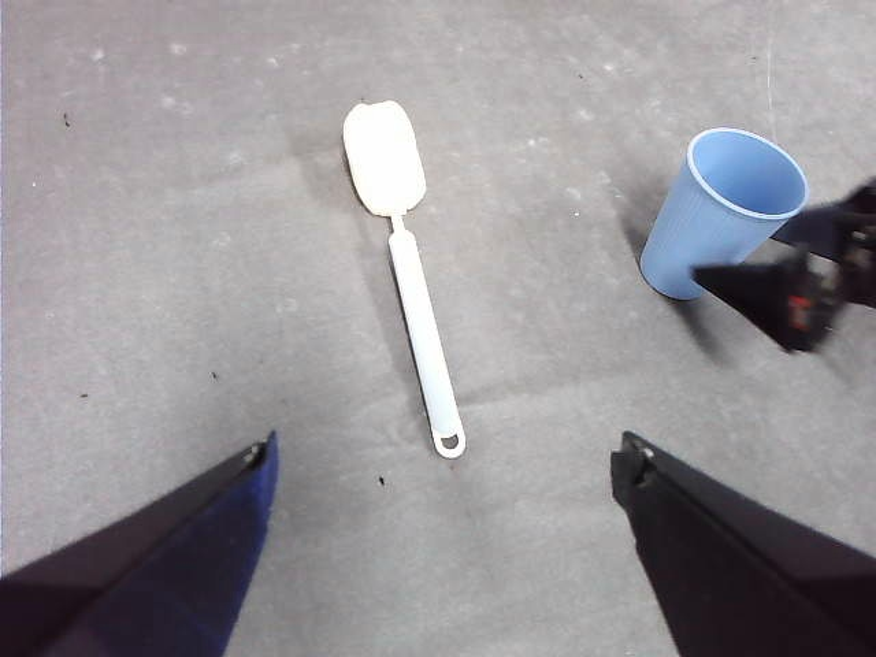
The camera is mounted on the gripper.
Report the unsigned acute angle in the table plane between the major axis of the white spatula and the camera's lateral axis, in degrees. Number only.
72
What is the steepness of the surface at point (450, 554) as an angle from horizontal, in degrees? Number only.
0
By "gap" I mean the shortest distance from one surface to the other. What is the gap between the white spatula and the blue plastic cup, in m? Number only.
0.157
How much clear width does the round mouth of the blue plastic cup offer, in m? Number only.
0.073
